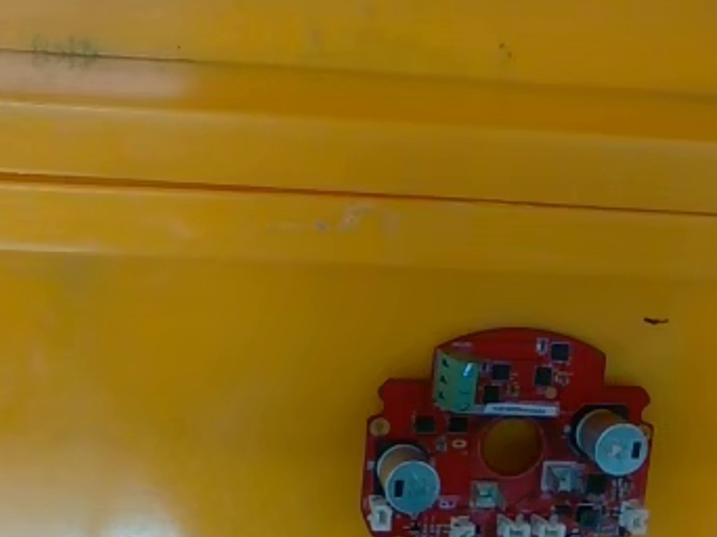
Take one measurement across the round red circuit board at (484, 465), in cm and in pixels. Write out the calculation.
Actual span ≈ 9.0 cm
Edges: (366, 459), (647, 475)
Span in the image = √((647 - 366)² + (475 - 459)²) = 281 px
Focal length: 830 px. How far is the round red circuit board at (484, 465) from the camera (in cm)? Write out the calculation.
Depth = focal length · actual span / span in the image = 830 · 9.0 / 281 = 26.6 cm
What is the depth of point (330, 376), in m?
0.252
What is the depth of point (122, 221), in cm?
17.0
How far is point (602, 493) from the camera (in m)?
0.259
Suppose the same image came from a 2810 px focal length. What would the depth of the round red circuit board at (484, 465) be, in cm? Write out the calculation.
Depth = focal length · actual span / span in the image = 2810 · 9.0 / 281 = 90.0 cm
